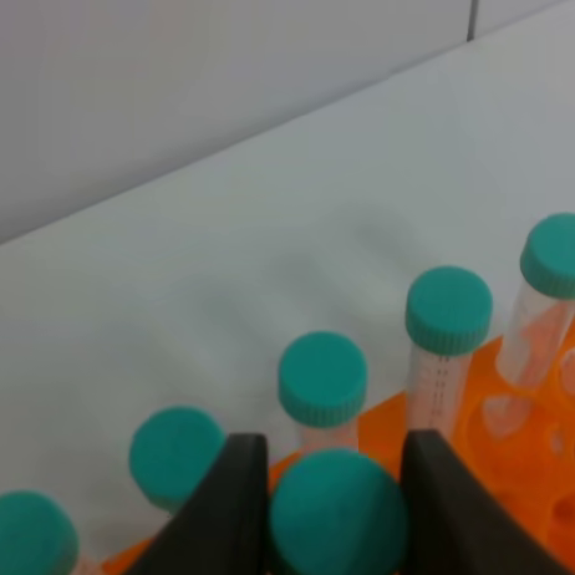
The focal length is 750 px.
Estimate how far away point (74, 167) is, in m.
0.358
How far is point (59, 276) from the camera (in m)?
0.333
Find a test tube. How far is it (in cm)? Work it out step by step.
Position in the image: (336, 515)
Endpoints: (269, 522), (406, 522)
Apparent size = 406 − 269 = 137 px
Physical size ≈ 1.9 cm
Distance from the camera = focal length × physical size / apparent size = 750 × 1.9 / 137 = 10.4 cm
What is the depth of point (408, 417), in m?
0.228
